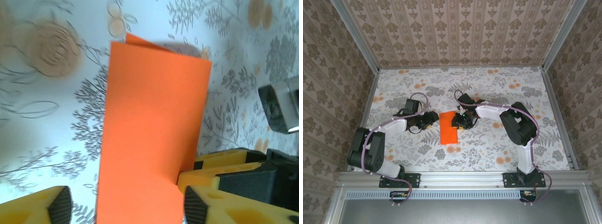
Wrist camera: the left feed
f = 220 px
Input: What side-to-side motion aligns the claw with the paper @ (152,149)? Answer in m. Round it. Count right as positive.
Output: 0.02
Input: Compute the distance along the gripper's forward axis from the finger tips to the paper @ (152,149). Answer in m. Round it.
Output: 0.07
